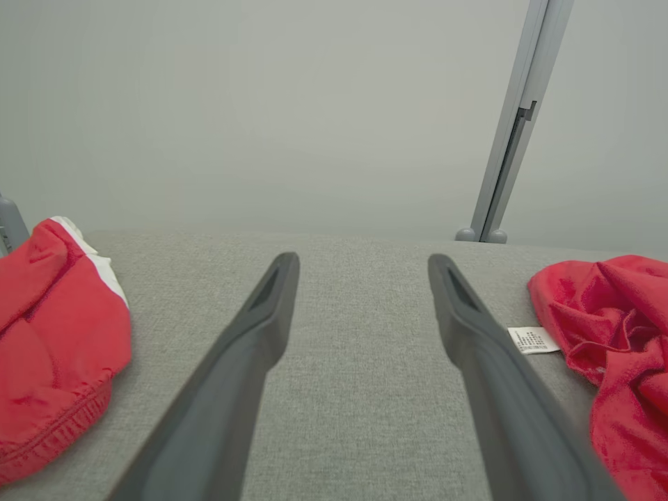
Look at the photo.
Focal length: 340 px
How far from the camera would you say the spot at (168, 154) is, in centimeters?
The spot at (168, 154) sits about 66.4 centimeters away.
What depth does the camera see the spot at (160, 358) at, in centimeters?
It's 24.4 centimeters away.
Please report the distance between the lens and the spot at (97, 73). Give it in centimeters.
Somewhere near 59.7 centimeters.
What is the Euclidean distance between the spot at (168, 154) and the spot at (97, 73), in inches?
approx 6.4 inches
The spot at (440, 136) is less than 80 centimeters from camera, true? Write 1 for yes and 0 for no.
1
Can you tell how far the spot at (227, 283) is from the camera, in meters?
About 0.318 meters.
